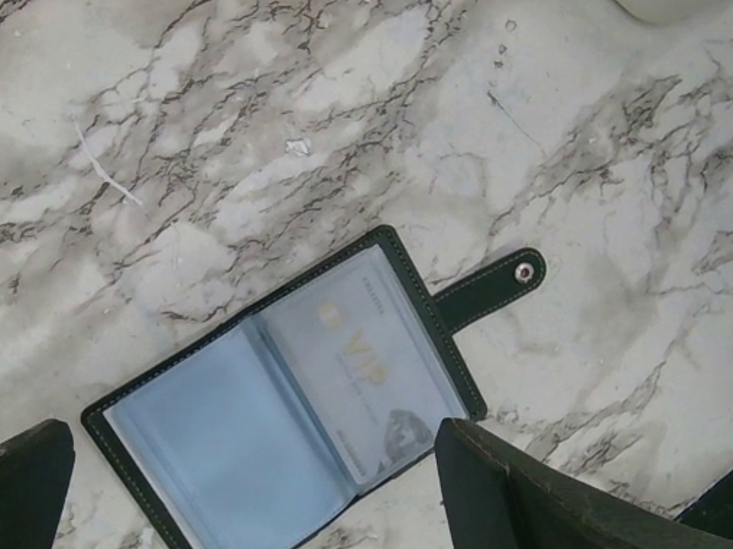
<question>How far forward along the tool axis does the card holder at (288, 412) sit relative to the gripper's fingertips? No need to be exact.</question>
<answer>0.07 m</answer>
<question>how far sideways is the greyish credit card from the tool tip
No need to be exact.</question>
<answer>Right 0.03 m</answer>
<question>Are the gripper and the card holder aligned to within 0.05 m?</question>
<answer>Nope</answer>
